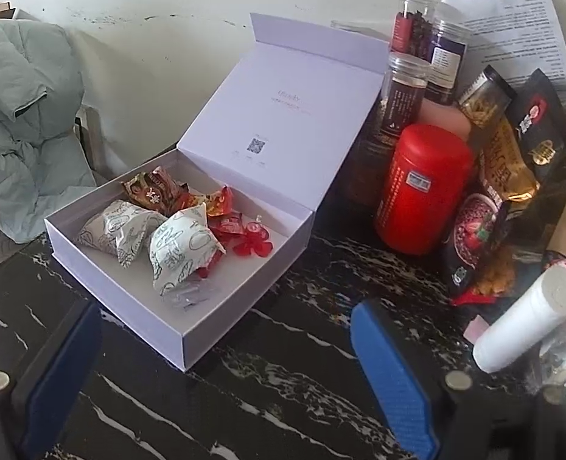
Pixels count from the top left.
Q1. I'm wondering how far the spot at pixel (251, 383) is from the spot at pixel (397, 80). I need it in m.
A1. about 0.392 m

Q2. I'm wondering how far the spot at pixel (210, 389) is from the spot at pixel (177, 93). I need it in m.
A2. about 0.680 m

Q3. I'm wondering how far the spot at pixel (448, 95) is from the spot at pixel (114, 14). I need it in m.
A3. about 0.759 m

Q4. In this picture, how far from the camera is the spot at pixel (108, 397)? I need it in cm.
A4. about 28.5 cm

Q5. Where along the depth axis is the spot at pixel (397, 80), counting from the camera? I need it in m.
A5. about 0.439 m

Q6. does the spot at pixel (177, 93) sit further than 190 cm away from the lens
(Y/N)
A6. N

